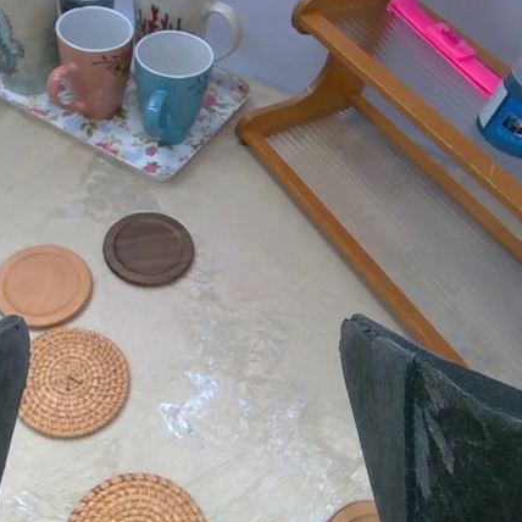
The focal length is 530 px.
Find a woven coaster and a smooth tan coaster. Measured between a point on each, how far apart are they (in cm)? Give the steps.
Woven coaster: at (135, 517), depth ~ 39.0 cm
Smooth tan coaster: at (354, 515), depth ~ 40.4 cm
Difference across the image ~ 16.6 cm
Depth difference = 40.4 - 39.0 = 1.4 cm
Distance = sqrt(difference across the image**2 + depth difference**2) = sqrt(16.6**2 + 1.4**2) = 16.7 cm
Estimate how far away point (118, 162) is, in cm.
59.8
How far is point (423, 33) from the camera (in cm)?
52.3
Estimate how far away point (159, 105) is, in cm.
52.6
